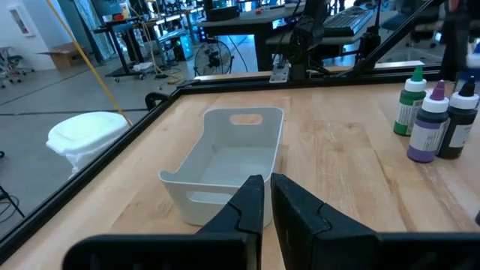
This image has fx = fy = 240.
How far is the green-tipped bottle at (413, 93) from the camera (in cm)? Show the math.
Actual span ≈ 11.4 cm
Endpoints: (398, 134), (422, 70)
Span in the image = √((422 - 398)² + (134 - 70)²) = 68 px
Distance from the camera = focal length · actual span / span in the image = 240 · 11.4 / 68 = 40.2 cm
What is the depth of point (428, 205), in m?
0.302
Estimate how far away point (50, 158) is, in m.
2.212
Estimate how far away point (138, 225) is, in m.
0.344
